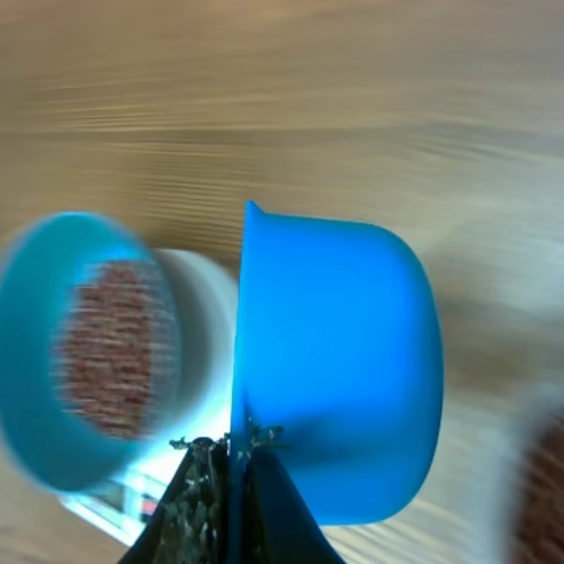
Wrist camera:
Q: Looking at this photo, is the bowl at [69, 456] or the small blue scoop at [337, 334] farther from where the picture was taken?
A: The bowl.
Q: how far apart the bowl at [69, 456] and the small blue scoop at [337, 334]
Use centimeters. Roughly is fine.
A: 29 cm.
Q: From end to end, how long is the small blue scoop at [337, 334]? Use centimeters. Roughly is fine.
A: 7 cm.
